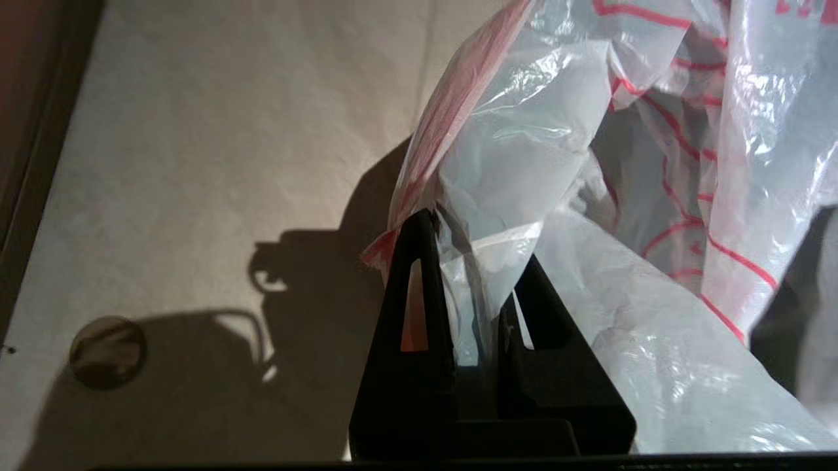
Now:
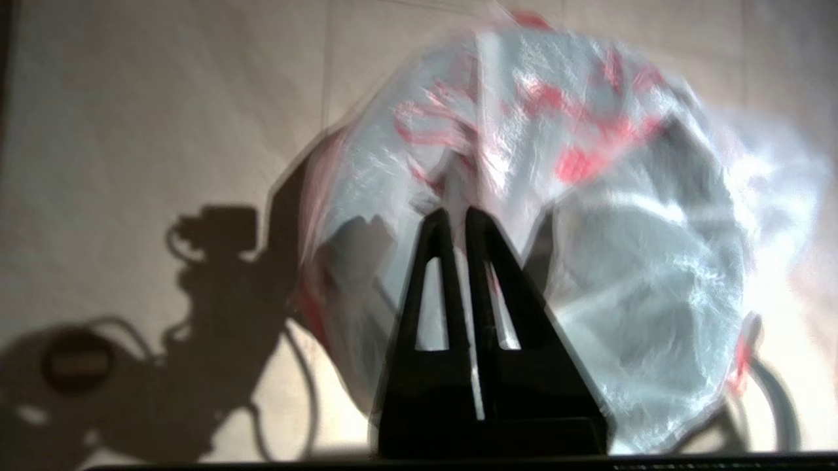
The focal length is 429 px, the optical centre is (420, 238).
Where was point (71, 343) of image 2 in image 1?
[107, 327]
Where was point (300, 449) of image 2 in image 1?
out of view
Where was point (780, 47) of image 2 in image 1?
out of view
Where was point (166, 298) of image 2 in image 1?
[215, 289]
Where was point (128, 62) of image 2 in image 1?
[213, 24]
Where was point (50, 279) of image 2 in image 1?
[99, 252]
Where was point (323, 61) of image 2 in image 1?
[423, 33]
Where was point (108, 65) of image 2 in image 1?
[192, 27]
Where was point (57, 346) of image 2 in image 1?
[93, 329]
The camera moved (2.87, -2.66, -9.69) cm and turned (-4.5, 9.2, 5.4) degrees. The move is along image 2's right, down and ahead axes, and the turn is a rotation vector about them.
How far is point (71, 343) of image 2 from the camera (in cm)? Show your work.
Same point in image 1: (107, 327)
Lens distortion: small
Without the rotation = (107, 327) rotated by (4.5, -9.2, -5.4) degrees = (4, 339)
Parallax in x = 4 - 71 = -67 px
Pixels from centre = 4 - 420 = -416 px
Depth = (focal length * move right - pixels from centre * move ahead) / parallax = (429 * 2.87 - (-416) * (-9.69)) / (-67) = (1231.23 - 4031.04) / (-67) = -2799.81 / (-67) = 41.8 cm
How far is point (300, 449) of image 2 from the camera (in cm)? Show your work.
Same point in image 1: out of view, so can't triangulate
Depth: about 46.8 cm
